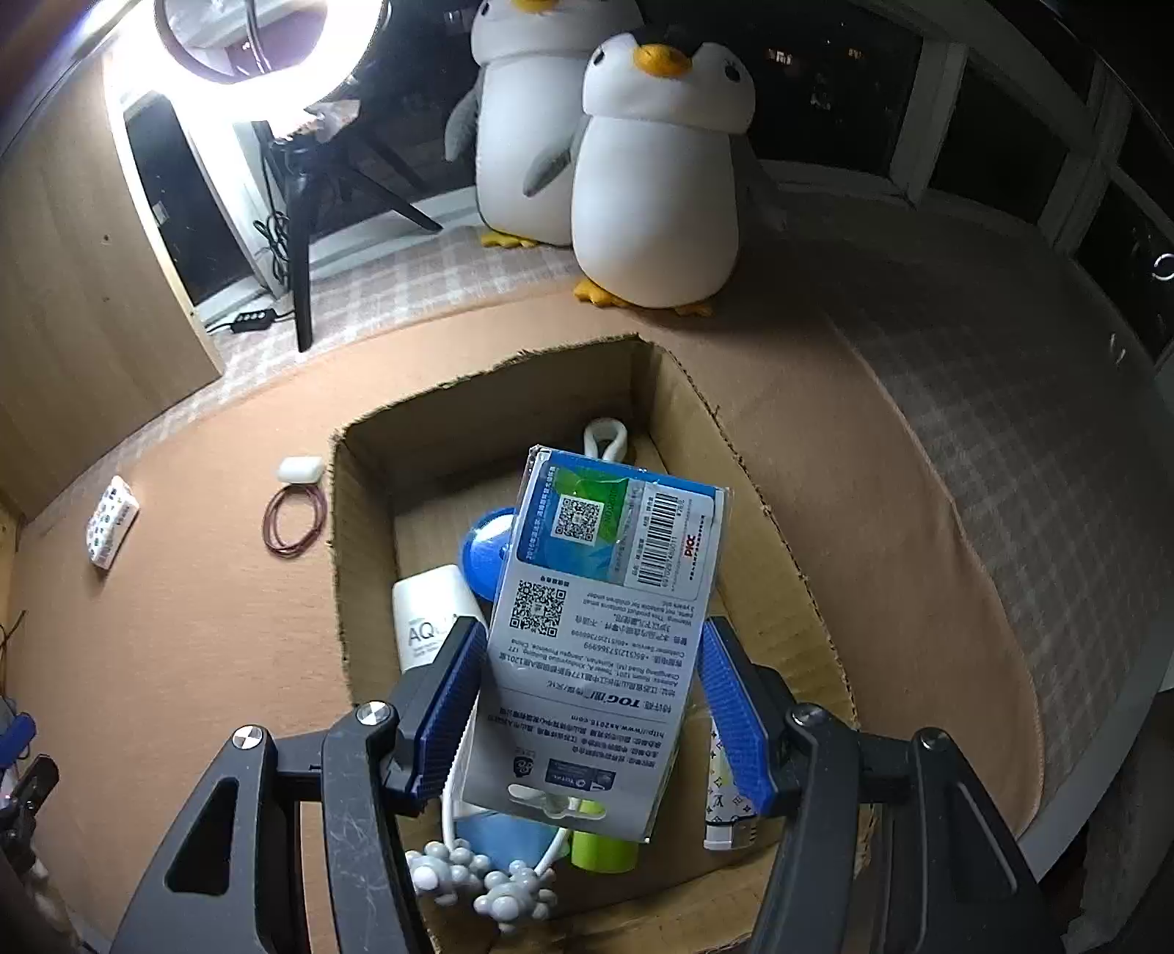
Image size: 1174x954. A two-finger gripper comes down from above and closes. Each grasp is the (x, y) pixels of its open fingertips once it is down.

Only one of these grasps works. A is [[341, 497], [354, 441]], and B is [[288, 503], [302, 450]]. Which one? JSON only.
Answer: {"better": "B", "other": "misses"}

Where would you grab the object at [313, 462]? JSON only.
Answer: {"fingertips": [[295, 502], [310, 448]]}

